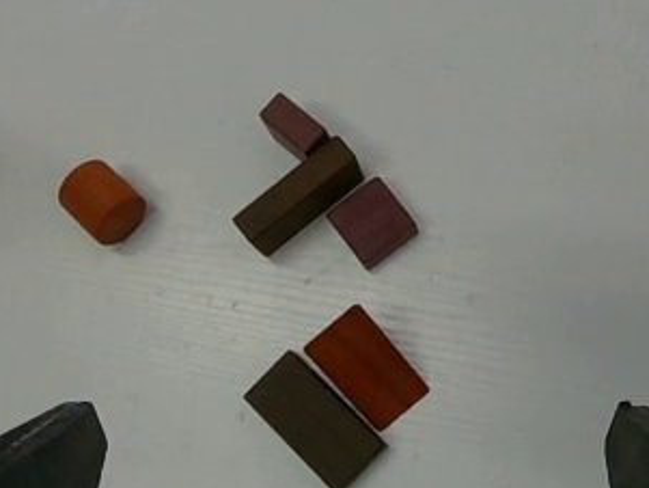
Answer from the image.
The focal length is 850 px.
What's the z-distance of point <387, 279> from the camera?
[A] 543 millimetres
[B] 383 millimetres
B
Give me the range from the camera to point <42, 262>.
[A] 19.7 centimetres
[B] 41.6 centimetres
B
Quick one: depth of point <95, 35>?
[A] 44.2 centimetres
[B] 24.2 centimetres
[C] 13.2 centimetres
A
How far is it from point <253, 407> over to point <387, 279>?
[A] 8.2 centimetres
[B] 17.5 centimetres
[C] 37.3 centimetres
A
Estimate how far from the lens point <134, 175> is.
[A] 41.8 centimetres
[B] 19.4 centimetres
A
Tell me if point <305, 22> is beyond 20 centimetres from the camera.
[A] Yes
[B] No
A
